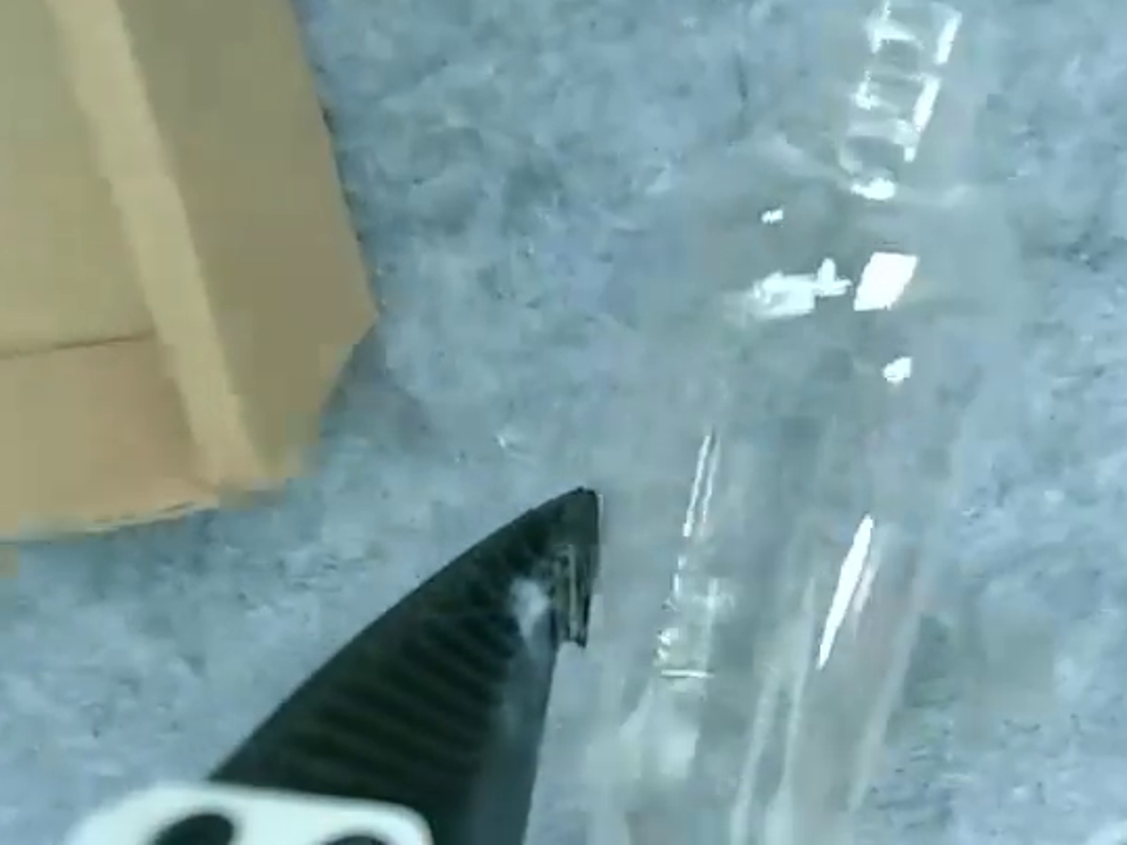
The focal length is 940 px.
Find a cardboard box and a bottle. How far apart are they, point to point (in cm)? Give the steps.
Cardboard box: pixel (178, 301), depth: about 8.2 cm
Bottle: pixel (827, 339), depth: about 12.8 cm
Offset in the image plane: about 6.4 cm
Depth offset = 12.8 - 8.2 = 4.6 cm
Total distance = sqrt(offset in the image plane^2 + depth offset^2) = sqrt(6.4^2 + 4.6^2) = 7.9 cm
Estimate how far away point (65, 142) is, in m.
0.115
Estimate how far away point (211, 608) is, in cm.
15.0
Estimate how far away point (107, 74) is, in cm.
7.4
